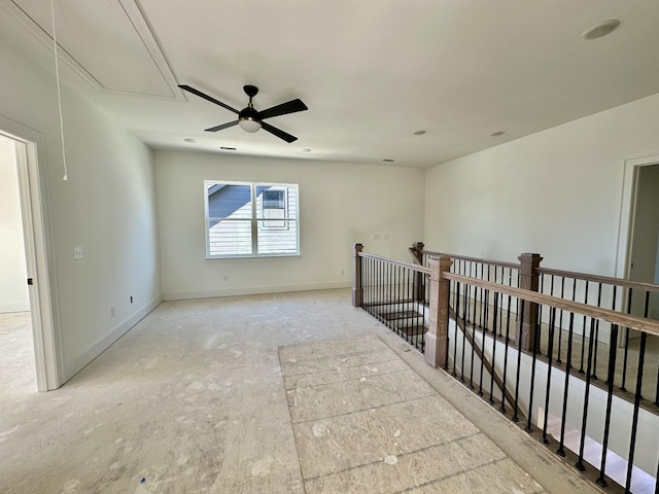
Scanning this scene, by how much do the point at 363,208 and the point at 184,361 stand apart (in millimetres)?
4337

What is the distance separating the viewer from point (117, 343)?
316 centimetres

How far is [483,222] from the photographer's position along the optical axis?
471cm

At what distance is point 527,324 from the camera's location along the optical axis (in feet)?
9.43

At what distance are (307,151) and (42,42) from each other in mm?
3293

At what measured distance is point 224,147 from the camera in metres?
4.49

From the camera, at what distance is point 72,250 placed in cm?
254

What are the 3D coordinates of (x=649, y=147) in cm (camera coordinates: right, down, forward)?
(328, -102, 278)

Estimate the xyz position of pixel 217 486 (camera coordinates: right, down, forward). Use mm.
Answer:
(-585, 1254, 1416)

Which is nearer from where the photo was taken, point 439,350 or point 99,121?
point 439,350

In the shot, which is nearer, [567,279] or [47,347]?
[47,347]

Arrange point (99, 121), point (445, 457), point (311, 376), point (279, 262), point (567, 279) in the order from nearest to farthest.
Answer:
point (445, 457), point (311, 376), point (99, 121), point (567, 279), point (279, 262)

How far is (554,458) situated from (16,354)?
4796 mm

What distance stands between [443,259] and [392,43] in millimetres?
1780

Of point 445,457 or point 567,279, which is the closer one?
point 445,457

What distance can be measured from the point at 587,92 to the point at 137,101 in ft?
14.8

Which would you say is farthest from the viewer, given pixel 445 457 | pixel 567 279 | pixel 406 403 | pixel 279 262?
pixel 279 262

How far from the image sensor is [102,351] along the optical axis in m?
2.93

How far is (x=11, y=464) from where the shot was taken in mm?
1556

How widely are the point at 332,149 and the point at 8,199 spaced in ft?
16.3

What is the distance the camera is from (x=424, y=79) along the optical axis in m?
2.41

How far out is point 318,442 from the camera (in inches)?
66.7

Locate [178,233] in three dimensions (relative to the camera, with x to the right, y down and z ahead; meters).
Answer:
(-2.75, -0.25, 4.92)
